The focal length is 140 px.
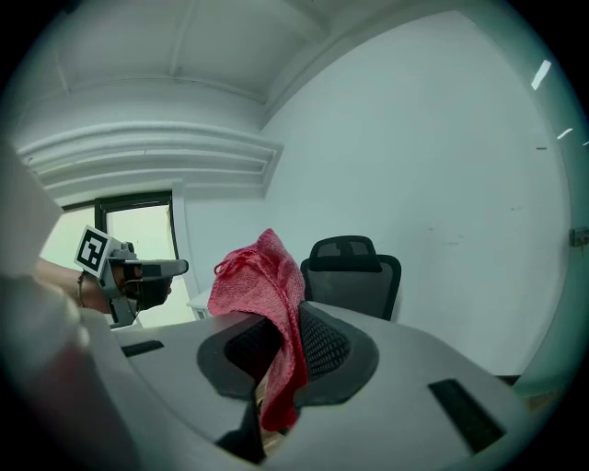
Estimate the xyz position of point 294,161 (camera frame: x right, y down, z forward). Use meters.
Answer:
(-0.006, -0.687, 1.241)

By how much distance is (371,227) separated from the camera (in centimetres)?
82.0

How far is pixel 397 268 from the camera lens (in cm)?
54.8

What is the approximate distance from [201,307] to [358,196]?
128.1 cm

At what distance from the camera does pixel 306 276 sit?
0.80 meters

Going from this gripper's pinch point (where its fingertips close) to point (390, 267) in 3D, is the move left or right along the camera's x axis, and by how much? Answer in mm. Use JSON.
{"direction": "right", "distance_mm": 453}

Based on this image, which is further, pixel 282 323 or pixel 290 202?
pixel 290 202

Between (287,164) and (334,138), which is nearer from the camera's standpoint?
(334,138)

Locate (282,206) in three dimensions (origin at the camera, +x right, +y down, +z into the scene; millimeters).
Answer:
(-122, -282, 1441)

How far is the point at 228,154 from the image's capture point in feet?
4.12

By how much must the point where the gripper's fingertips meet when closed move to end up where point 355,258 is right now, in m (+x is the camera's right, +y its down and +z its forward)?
(0.299, 0.070, 0.522)

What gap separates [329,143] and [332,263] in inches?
34.78

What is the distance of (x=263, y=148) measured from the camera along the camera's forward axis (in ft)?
4.33

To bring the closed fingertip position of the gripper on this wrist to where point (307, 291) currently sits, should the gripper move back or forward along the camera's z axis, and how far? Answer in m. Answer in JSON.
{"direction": "forward", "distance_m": 0.670}

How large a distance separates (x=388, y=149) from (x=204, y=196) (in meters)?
1.62

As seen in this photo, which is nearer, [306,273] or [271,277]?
[271,277]

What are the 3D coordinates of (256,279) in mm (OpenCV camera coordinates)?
(-30, 36, 104)

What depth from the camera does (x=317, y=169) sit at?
3.473ft

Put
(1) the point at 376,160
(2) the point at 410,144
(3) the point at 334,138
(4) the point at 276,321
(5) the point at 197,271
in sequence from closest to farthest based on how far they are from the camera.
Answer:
(4) the point at 276,321
(2) the point at 410,144
(1) the point at 376,160
(3) the point at 334,138
(5) the point at 197,271

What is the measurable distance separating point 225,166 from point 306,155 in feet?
3.13

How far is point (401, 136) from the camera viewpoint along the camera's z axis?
0.58m

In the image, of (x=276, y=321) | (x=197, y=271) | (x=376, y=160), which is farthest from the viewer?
(x=197, y=271)

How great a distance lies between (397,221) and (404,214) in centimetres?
5.6

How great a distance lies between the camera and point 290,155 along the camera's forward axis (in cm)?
126.0

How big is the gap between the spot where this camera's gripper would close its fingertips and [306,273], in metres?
0.73

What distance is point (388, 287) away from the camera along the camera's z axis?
0.56 metres

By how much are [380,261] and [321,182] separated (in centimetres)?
73.3
